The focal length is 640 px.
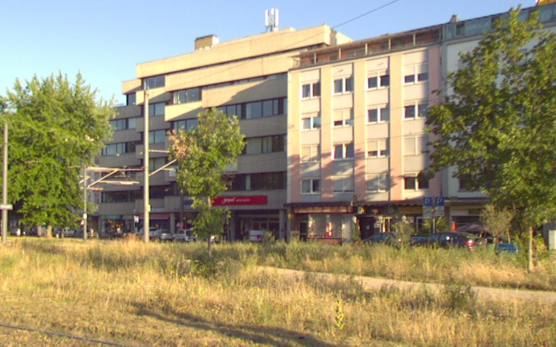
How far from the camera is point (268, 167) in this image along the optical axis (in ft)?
230

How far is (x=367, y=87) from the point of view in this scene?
59192 mm

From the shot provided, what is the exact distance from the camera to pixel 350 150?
5996 cm

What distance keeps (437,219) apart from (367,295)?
38675 mm

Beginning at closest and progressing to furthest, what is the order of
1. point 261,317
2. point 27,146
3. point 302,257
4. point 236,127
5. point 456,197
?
1. point 261,317
2. point 236,127
3. point 302,257
4. point 456,197
5. point 27,146

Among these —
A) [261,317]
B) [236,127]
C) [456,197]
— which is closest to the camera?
[261,317]

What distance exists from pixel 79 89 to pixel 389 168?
29742 mm

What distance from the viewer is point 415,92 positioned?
5665 cm

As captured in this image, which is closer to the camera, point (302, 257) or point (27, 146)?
point (302, 257)

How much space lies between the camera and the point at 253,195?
7093cm

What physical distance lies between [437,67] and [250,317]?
158 ft

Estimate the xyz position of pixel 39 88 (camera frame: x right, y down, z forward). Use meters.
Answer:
(-23.33, -8.24, 60.34)

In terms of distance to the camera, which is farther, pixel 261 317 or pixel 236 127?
pixel 236 127

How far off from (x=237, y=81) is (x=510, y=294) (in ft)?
217

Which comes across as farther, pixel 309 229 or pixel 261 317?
pixel 309 229

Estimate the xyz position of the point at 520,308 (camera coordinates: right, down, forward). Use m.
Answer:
(4.13, 2.30, 11.92)

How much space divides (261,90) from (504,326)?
6273 centimetres

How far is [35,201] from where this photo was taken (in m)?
57.6

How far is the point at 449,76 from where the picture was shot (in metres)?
46.6

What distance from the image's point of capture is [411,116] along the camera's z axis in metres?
59.7

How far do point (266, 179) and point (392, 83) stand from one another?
86.1ft

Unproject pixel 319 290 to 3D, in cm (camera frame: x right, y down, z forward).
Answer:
(87, 246, 1405)

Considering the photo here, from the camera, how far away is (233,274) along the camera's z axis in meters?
17.1
